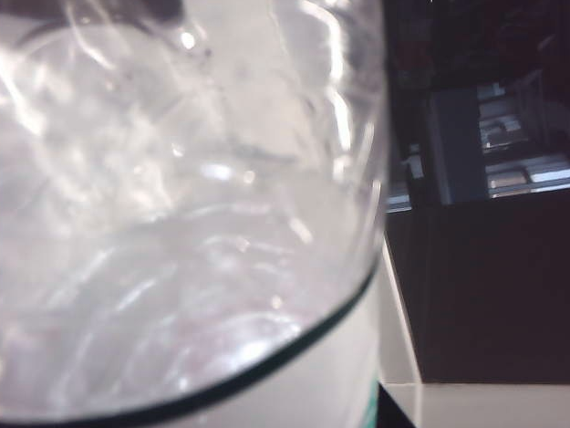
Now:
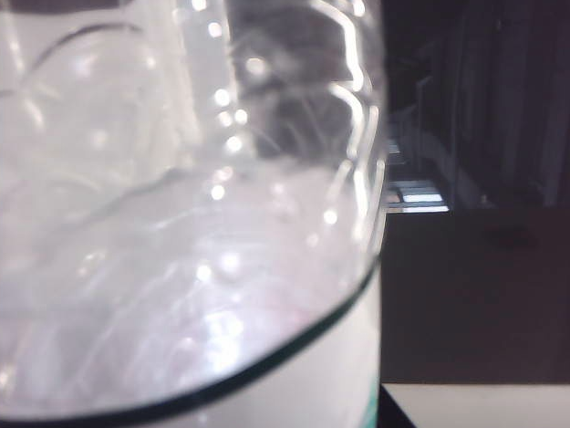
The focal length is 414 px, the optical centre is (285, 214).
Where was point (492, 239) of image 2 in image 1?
out of view
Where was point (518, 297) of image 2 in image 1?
out of view
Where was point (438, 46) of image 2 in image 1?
[554, 3]
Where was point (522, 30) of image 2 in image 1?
out of view
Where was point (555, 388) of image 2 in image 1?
out of view
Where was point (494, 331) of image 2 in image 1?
out of view
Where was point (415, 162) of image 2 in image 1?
[542, 137]
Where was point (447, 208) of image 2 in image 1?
out of view
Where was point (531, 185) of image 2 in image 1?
out of view
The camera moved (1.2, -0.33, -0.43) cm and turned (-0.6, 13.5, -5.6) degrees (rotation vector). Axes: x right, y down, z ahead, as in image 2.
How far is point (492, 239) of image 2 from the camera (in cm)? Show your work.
Same point in image 1: out of view, so can't triangulate
Depth ≈ 50.9 cm
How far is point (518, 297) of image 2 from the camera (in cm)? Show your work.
Same point in image 1: out of view, so can't triangulate
Depth ≈ 53.9 cm
